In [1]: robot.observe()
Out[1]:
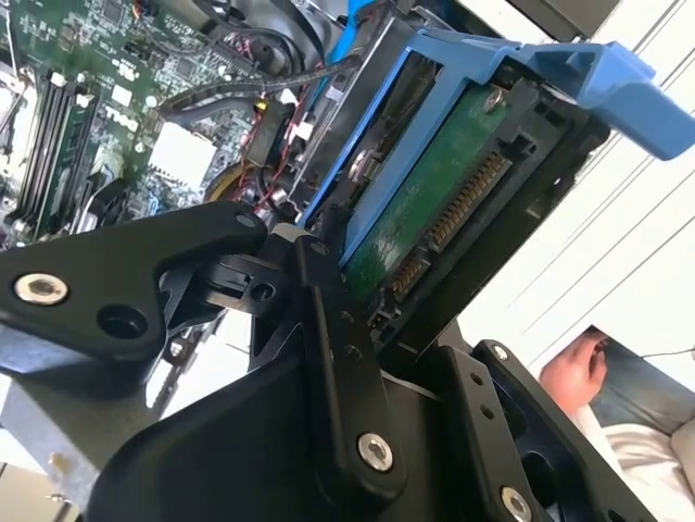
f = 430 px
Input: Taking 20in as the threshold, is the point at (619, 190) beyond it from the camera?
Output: No.
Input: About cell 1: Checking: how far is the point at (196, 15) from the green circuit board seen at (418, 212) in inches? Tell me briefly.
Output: Around 12in.
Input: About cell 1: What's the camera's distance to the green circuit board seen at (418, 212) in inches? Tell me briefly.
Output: Approximately 4in.
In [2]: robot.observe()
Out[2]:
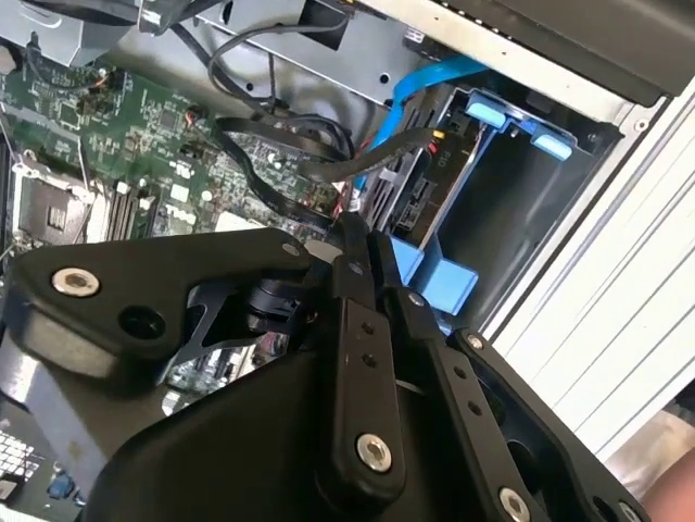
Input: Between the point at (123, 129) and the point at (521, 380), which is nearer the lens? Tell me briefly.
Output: It's the point at (521, 380).
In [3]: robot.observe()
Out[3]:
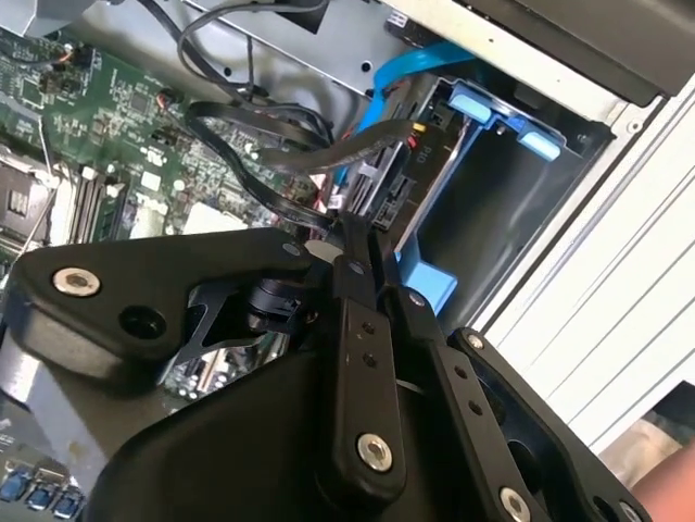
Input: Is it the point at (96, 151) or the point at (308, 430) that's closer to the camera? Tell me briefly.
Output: The point at (308, 430) is the nearer one.
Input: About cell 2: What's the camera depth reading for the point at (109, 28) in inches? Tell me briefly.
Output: That's 10in.
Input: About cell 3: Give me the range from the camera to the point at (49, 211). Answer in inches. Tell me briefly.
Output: That's 14in.
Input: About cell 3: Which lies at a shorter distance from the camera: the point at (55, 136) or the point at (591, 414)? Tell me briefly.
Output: the point at (55, 136)
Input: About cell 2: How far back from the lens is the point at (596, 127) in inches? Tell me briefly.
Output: Roughly 7in.
